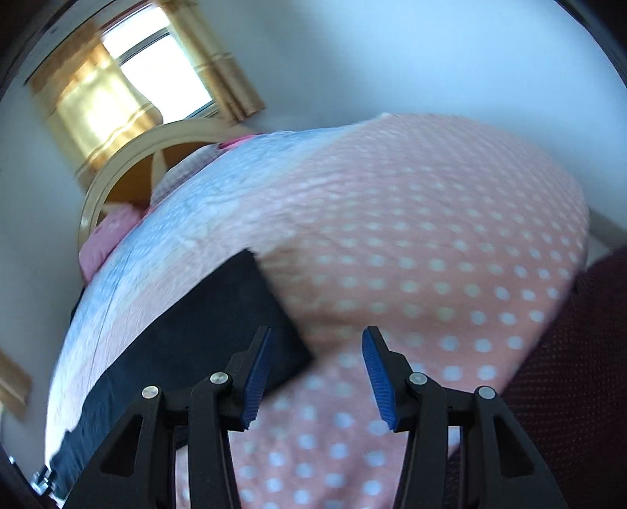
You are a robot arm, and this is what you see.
Prompt: Say how far the surface at (342, 465) is from the surface at (465, 211). Answer in m.
Response: The 3D distance between the surface at (342, 465) and the surface at (465, 211) comes to 0.193 meters.

Prompt: Give me the range from the camera to the surface at (325, 303). Answer in m.
Response: Looking through the camera, the surface at (325, 303) is about 0.164 meters away.

Prompt: Tell me the depth offset from the surface at (453, 377) to the surface at (164, 175). Answer in m.
Response: The extra depth of the surface at (164, 175) over the surface at (453, 377) is 1.220 meters.

Prompt: Is the surface at (465, 211) less than 0.1 meters out from the lens? Yes or no?
Response: no

